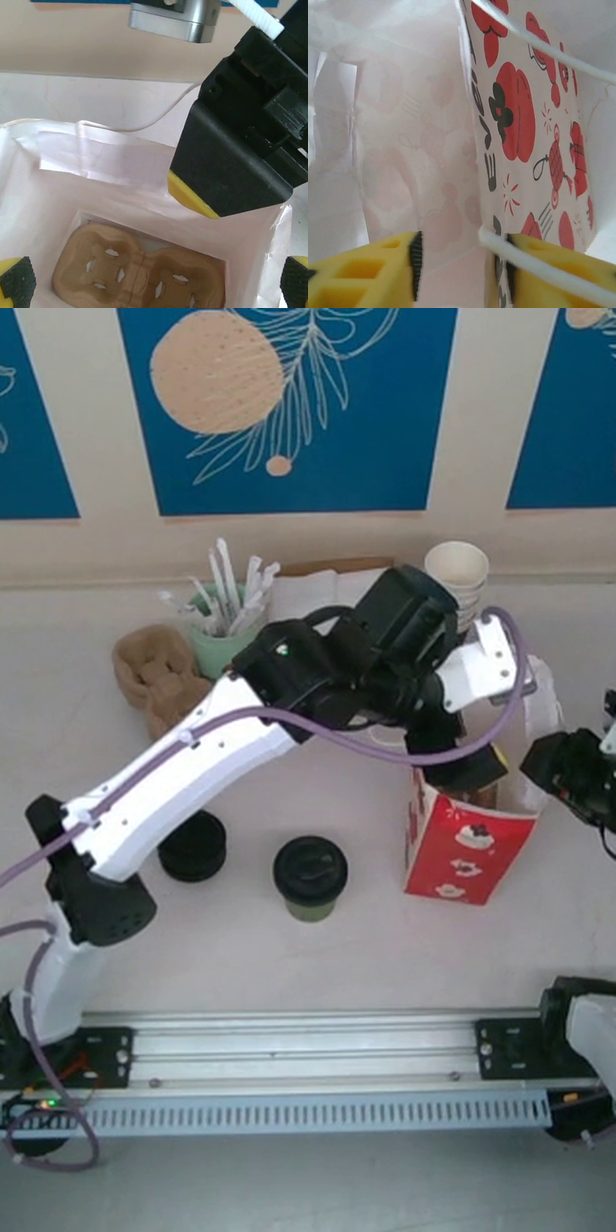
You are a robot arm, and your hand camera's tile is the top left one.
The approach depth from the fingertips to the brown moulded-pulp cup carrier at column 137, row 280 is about 195 mm.
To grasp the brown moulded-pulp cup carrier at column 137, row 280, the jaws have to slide left.
